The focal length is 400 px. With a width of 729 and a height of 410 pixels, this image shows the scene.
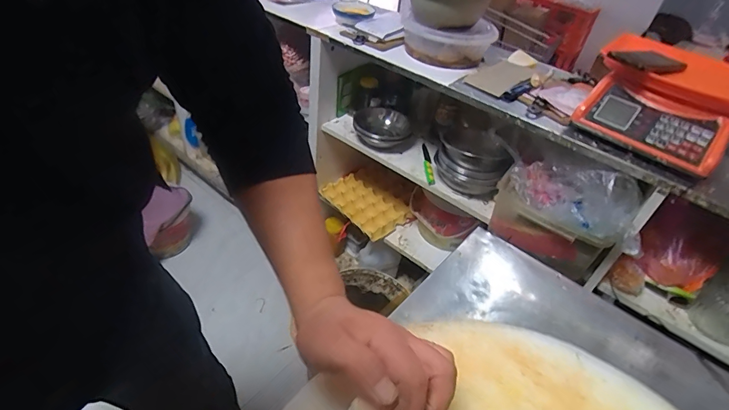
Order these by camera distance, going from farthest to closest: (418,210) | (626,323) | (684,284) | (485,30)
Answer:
(418,210) > (485,30) > (684,284) > (626,323)

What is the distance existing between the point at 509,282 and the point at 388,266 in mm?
785

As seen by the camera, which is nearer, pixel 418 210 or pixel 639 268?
pixel 639 268

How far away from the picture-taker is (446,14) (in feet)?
2.982

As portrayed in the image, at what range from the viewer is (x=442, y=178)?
1.065m

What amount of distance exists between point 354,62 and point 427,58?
0.355 meters

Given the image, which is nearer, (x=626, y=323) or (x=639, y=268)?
(x=626, y=323)

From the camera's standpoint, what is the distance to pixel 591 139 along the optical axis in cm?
75.2

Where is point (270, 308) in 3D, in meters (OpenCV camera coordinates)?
(-0.334, 0.369, 1.433)

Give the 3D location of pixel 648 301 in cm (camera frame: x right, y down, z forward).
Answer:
(60.6, 20.6, 85.9)

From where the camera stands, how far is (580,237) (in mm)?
774

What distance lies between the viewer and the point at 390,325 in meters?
0.326

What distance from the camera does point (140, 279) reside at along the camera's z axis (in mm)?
504

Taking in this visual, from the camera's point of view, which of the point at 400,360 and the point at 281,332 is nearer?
the point at 400,360

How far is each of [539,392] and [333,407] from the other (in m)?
0.202

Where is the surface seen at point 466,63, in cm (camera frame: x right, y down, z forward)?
(23.7, -32.9, 93.4)

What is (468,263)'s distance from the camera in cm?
65.1

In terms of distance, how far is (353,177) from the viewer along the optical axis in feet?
4.713

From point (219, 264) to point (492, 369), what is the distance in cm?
131.9

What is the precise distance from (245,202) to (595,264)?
0.755 metres

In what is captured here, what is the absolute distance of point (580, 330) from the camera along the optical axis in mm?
571

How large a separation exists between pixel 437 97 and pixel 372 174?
1.328 ft

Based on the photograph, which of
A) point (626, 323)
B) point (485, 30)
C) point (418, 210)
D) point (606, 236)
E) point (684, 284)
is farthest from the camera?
point (418, 210)
